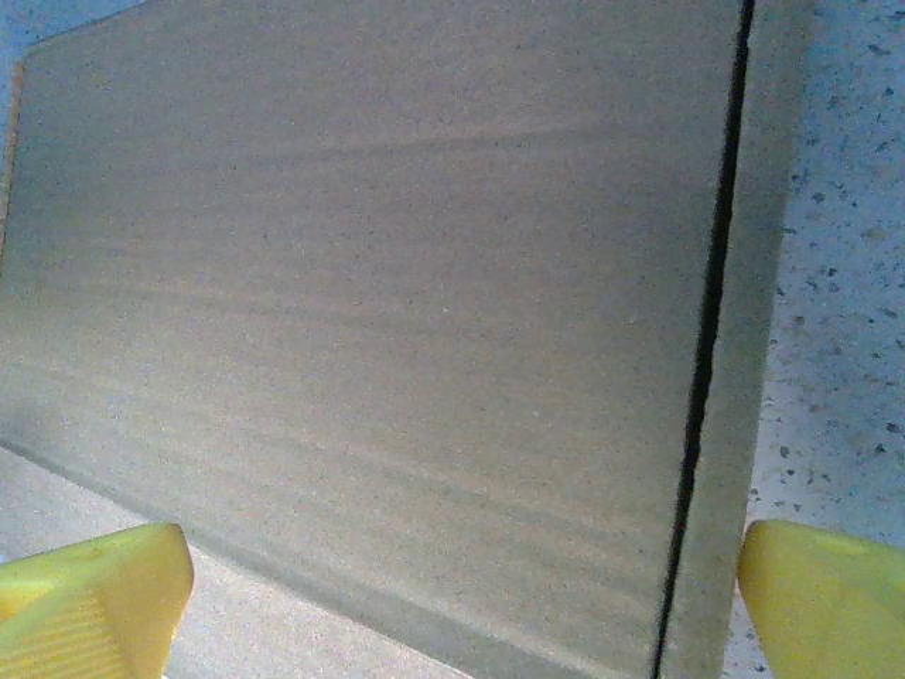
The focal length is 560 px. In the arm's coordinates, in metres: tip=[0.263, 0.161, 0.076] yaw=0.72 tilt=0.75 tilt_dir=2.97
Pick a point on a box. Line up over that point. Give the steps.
Box: pixel (382, 283)
Where the gripper would land: (557, 505)
Gap right in the picture ≈ -0.054 m
Gap up in the picture ≈ 0.060 m
Picture right, in the arm's axes = (cos(yaw), sin(yaw)) = (cos(0.72), sin(0.72)) = (0.752, 0.659)
Picture up, in the arm's axes = (-sin(yaw), cos(yaw)) = (-0.659, 0.752)
Move = gap right × picture right + gap up × picture up = -0.054 × (0.752, 0.659) + 0.060 × (-0.659, 0.752) = (-0.080, 0.010) m
Target = tip + move = (0.263, 0.161) + (-0.080, 0.010) = (0.183, 0.171) m
Distance to move = √((-0.080)² + 0.010²) = 0.081 m
Lined up before moving (within 0.02 m)? 0.081 ≥ 0.02, so no
